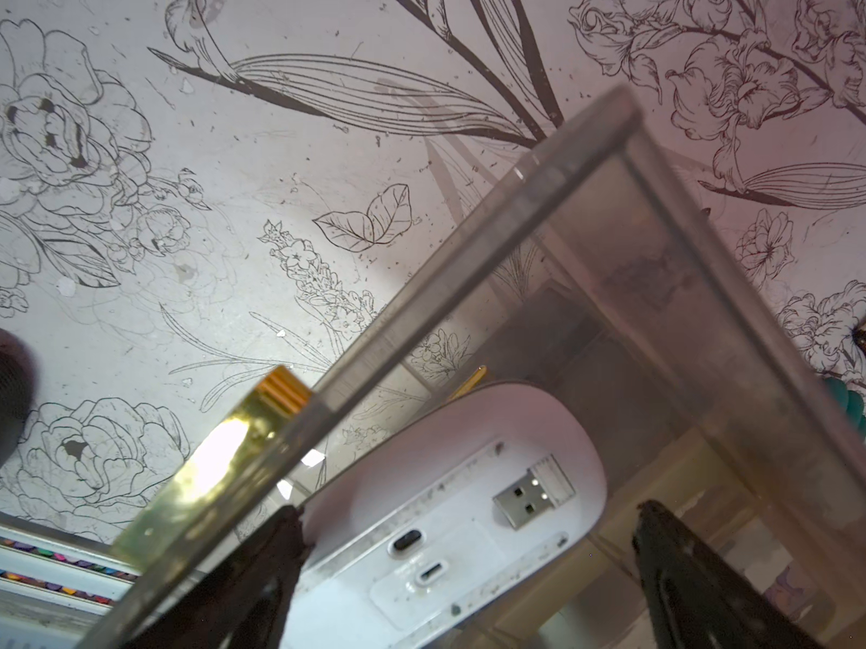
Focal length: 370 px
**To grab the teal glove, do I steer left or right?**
right

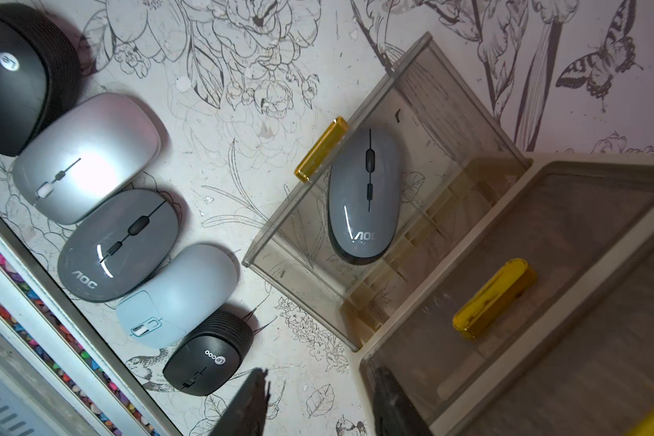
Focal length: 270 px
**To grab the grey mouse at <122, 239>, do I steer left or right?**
left

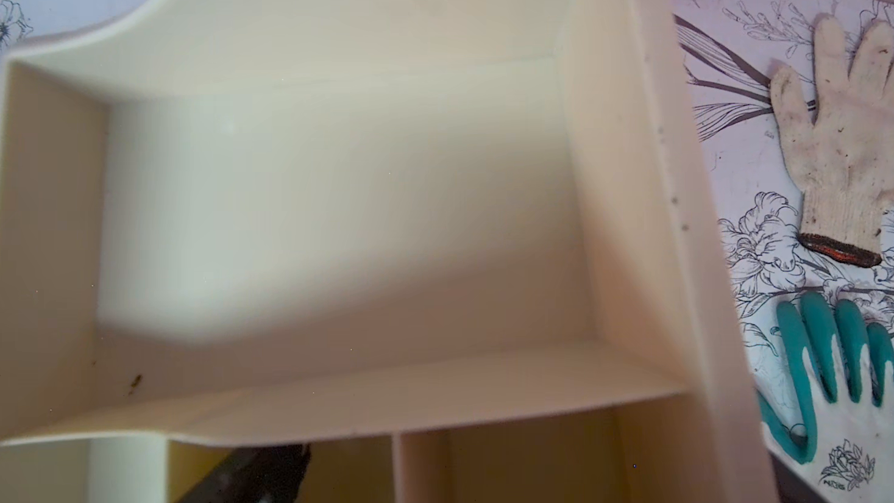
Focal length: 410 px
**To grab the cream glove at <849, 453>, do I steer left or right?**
right

